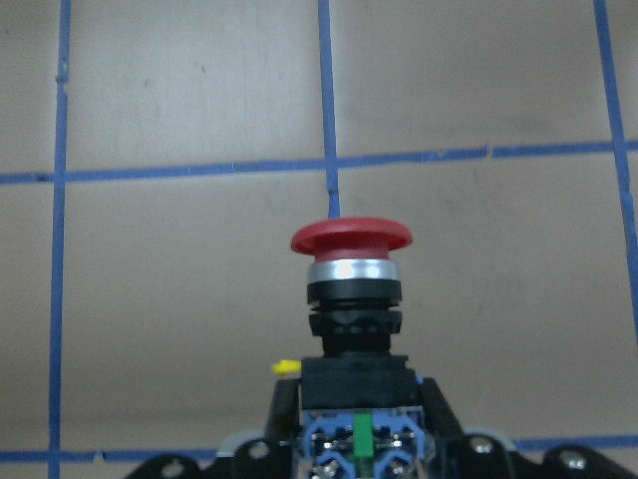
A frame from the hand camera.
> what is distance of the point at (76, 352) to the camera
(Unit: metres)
0.386 m
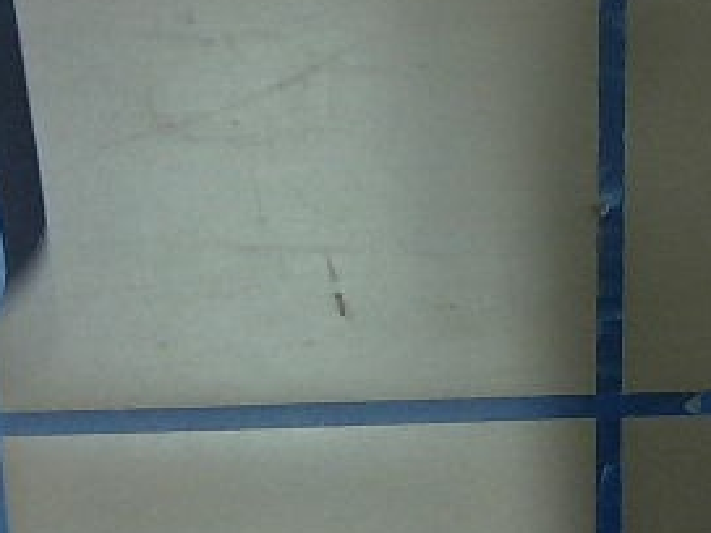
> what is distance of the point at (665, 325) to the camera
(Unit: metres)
0.457 m
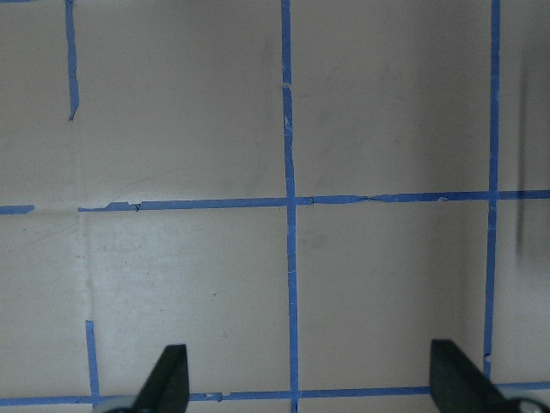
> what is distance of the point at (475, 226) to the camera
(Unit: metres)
0.471 m
